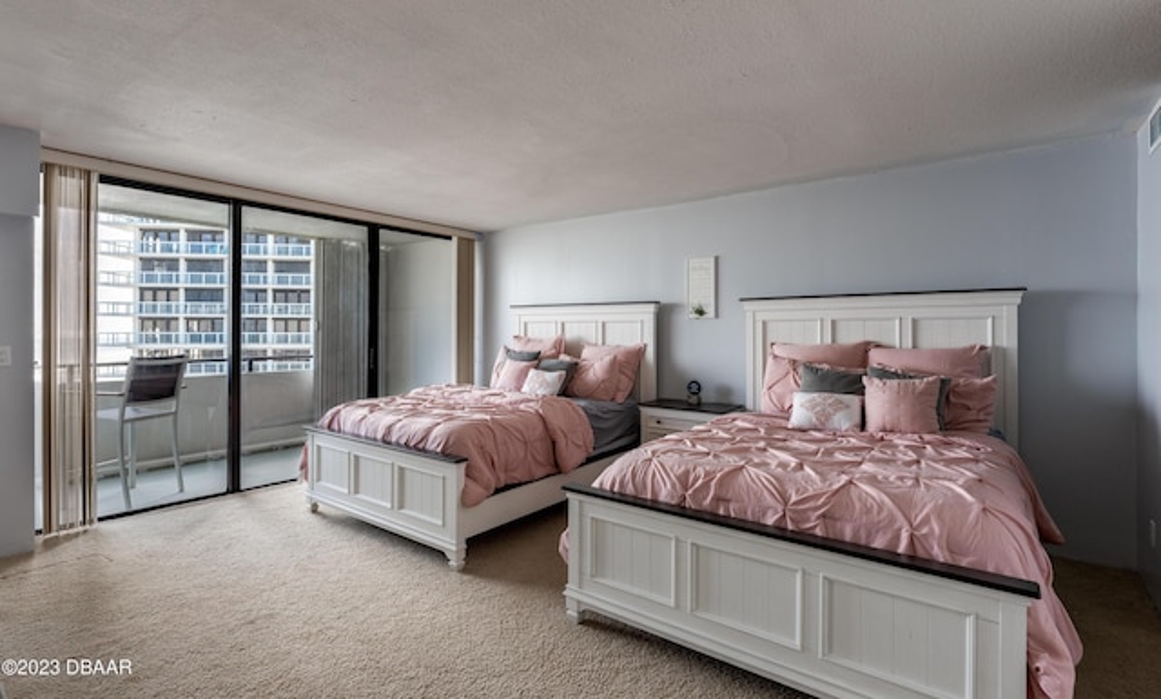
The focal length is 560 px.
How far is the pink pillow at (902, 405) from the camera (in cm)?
287.7
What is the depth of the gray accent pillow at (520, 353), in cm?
487.9
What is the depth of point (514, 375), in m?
4.703
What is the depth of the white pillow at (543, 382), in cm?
440.6
